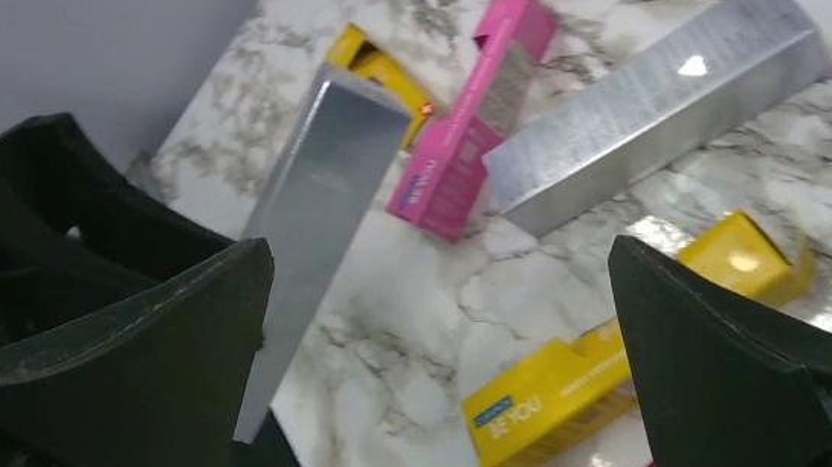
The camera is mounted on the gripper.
What horizontal direction, left or right, takes the pink carton at pixel (435, 194) to the long silver-grey toothpaste carton at pixel (748, 52) in this picture?
right
The long silver-grey toothpaste carton at pixel (748, 52) stays where it is. Does the pink carton at pixel (435, 194) need to move up or down in the image to get there?
up
